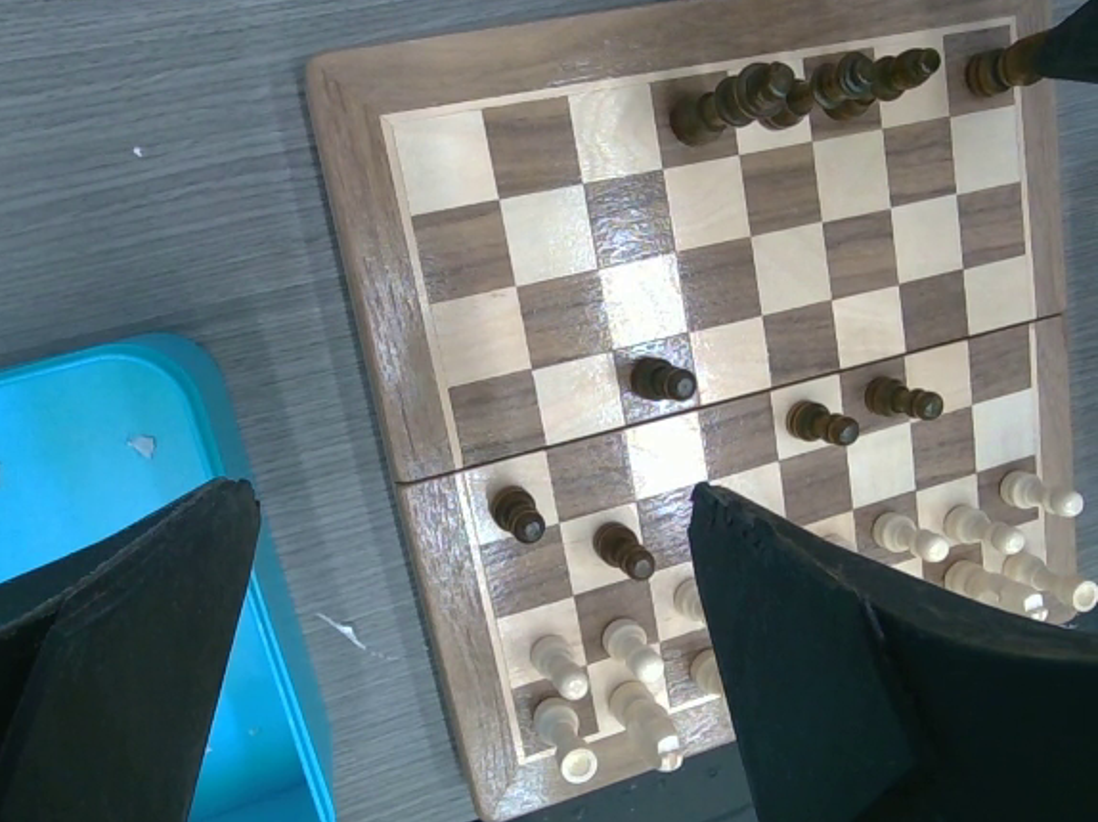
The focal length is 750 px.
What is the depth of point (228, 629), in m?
0.132
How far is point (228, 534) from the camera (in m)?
0.131
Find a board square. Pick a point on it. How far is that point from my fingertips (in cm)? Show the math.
Where the fingertips would meet: pixel (470, 495), depth ≈ 14.9 cm
Board square: pixel (530, 132), depth ≈ 25.2 cm
Forward = object depth − fingertip depth = 25.2 − 14.9 = 10.3 cm
Right of the fingertips ≈ 1.8 cm
Down from the fingertips ≈ -10.9 cm
Distance = √(forward² + right² + down²) = √(10.3² + 1.8² + (-10.9)²) = 15.1 cm
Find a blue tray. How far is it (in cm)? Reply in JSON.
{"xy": [50, 427], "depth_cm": 25.3}
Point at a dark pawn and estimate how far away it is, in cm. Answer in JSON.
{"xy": [614, 541], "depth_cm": 27.3}
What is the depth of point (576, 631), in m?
0.284
